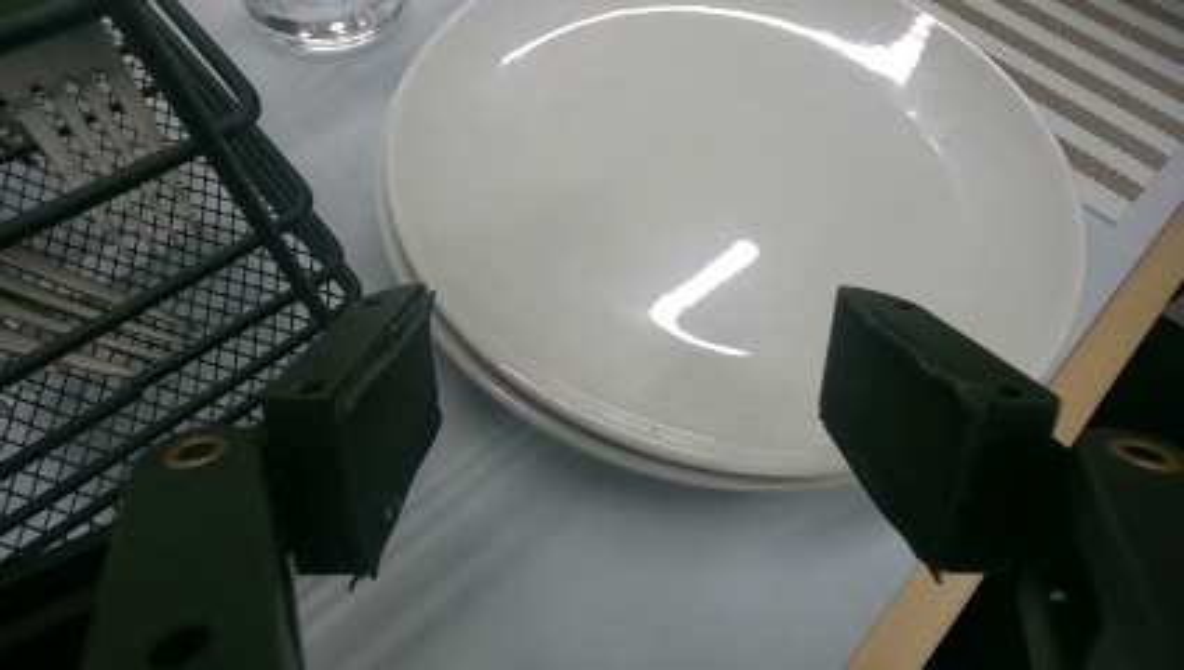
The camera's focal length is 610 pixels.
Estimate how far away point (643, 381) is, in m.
0.16
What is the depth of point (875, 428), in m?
0.09
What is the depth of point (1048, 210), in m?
0.18
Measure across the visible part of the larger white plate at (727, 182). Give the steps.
Actual size ~ 19.5 cm
Edges: (389, 245), (1084, 245)
Size in pixels = 1084 - 389 = 695 px
